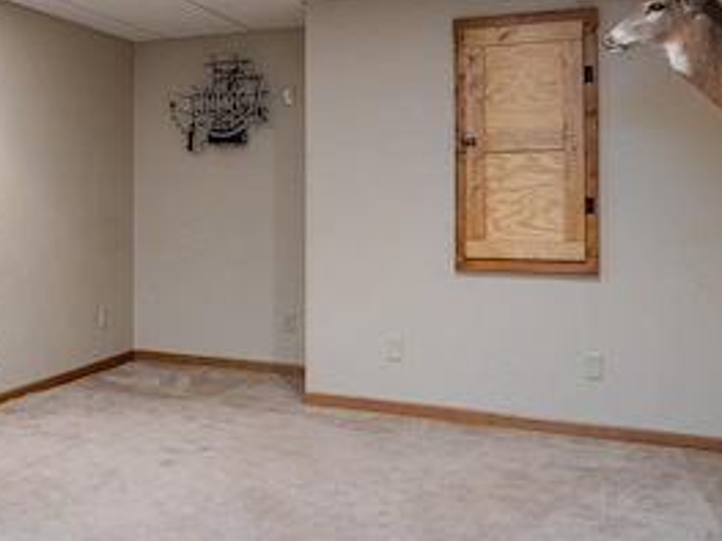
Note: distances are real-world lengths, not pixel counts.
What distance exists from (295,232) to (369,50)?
1.48 meters

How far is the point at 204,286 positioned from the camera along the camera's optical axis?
6.22m

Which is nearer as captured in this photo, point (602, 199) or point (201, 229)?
point (602, 199)

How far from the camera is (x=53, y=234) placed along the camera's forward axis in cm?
533

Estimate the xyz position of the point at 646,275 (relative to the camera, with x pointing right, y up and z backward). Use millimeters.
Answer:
(1361, -4, -4842)

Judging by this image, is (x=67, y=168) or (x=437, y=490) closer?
(x=437, y=490)

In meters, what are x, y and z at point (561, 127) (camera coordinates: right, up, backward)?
(0.99, 0.75, -4.86)

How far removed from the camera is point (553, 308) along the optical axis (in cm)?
494

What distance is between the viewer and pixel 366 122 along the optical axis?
509 centimetres

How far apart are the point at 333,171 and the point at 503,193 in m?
0.93

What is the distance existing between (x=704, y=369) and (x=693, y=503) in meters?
1.01

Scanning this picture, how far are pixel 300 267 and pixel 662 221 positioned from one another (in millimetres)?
2248

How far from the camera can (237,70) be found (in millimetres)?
6025

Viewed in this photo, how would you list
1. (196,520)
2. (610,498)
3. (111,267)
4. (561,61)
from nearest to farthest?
(196,520) < (610,498) < (561,61) < (111,267)

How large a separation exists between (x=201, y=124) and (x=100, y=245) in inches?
44.1

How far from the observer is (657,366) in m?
4.86

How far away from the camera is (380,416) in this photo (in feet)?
16.8

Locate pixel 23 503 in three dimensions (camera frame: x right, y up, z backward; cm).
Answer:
(-133, -93, -339)

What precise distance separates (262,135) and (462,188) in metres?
1.68

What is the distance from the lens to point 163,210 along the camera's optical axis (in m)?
6.24

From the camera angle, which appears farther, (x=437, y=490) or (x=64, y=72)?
(x=64, y=72)

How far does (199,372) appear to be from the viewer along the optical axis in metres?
6.05

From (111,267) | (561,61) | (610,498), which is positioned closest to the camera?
(610,498)
